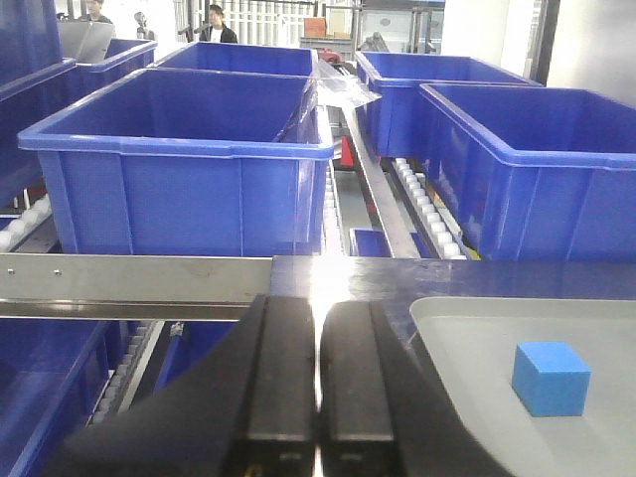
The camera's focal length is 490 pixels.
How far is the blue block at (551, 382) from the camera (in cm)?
32.9
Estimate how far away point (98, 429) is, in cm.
6.6
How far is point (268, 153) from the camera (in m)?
0.55
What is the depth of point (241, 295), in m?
0.63
